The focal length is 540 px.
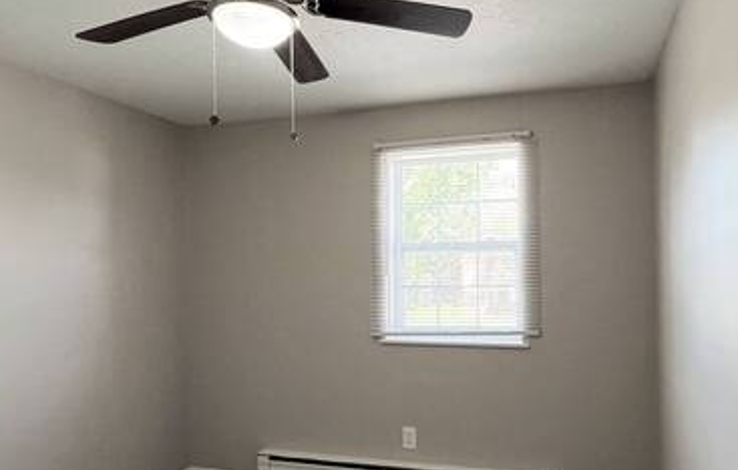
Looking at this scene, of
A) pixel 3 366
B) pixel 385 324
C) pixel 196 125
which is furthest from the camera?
pixel 196 125

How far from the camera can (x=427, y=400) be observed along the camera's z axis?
3197 mm

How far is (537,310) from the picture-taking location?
9.79 feet

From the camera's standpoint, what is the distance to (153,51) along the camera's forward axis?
2.74 metres

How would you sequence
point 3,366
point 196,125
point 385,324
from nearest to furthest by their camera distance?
point 3,366
point 385,324
point 196,125

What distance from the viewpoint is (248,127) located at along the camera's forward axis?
384 centimetres

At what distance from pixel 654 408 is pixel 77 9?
321 cm

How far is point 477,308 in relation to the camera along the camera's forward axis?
3210mm

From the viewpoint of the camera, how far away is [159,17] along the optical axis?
1817 millimetres

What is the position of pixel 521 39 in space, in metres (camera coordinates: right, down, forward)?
(0.69, -0.86, 2.40)

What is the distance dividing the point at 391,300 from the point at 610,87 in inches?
70.5

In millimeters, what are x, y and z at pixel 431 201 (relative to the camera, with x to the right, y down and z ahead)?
(407, -197, 3369)

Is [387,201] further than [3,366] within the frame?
Yes

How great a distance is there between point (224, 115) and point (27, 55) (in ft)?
3.54

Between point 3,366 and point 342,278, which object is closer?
point 3,366

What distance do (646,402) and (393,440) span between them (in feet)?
4.93

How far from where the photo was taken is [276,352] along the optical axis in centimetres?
364

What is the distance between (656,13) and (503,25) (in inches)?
23.9

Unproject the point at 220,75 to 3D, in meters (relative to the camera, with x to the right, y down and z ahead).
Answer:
(-0.73, -0.81, 3.00)

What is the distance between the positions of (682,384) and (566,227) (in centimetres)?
120

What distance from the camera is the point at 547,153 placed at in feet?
9.92

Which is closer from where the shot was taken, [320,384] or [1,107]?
[1,107]

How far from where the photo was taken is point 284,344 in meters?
3.62
